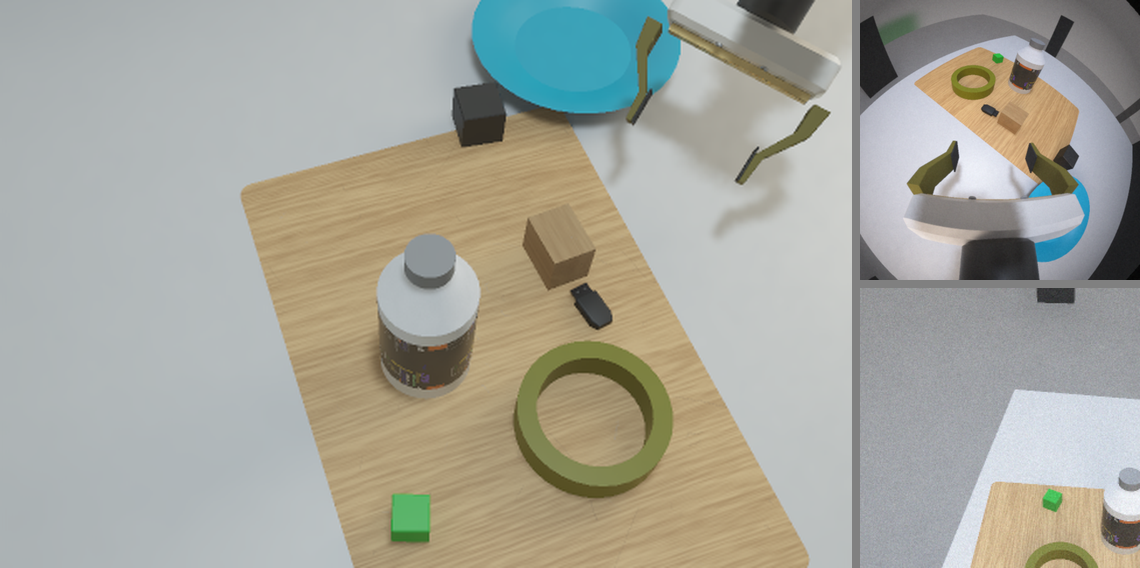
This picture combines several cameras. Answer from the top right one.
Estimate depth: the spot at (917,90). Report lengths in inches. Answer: 9.2 in
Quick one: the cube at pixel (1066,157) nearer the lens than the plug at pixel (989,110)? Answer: Yes
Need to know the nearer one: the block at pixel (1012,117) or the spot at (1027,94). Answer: The block at pixel (1012,117)
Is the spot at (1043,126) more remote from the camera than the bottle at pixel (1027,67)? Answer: Yes
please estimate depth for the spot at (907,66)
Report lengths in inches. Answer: 56.8 in
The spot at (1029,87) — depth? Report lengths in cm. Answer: 27.3 cm
